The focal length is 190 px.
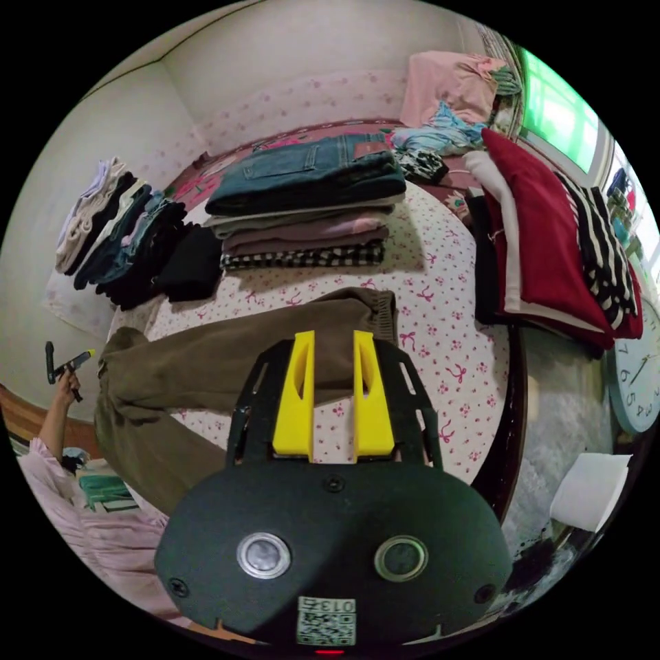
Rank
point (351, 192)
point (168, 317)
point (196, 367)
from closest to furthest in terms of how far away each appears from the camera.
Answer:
1. point (351, 192)
2. point (196, 367)
3. point (168, 317)

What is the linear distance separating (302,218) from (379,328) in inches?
8.67

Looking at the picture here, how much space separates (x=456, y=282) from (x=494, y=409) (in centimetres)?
21.9

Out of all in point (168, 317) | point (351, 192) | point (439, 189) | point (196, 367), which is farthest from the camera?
point (439, 189)

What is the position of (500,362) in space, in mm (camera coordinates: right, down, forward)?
(263, 42, 230)

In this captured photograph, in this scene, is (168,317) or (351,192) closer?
(351,192)

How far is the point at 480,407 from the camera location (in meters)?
0.22

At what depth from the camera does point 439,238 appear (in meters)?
0.33

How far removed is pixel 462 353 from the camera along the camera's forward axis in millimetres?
249

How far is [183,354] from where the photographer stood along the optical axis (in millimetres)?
312

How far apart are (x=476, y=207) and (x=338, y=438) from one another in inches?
18.24

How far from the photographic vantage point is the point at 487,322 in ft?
0.80

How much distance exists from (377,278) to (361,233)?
0.269 ft

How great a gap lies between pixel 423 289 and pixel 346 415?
0.23 meters

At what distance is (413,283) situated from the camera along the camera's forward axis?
0.30 m

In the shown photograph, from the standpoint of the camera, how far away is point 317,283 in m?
0.34

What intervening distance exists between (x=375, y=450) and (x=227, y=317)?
0.38 metres

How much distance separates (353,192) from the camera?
237 millimetres

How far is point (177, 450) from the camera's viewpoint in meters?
0.25

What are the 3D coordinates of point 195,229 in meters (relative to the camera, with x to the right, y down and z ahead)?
(-0.408, -0.318, 0.439)

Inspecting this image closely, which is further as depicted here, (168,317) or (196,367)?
(168,317)

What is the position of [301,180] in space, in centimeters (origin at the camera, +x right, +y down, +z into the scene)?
(-4.5, -22.9, 22.8)

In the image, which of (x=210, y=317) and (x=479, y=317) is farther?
(x=210, y=317)
